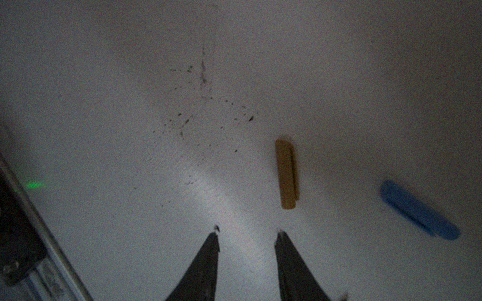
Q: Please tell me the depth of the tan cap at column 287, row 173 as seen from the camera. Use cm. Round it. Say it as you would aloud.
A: fifteen centimetres
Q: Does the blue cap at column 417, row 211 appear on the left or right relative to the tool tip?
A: right
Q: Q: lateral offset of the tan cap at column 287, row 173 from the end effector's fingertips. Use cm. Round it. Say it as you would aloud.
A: four centimetres right
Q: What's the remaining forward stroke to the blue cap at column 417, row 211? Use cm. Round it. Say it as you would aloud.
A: three centimetres
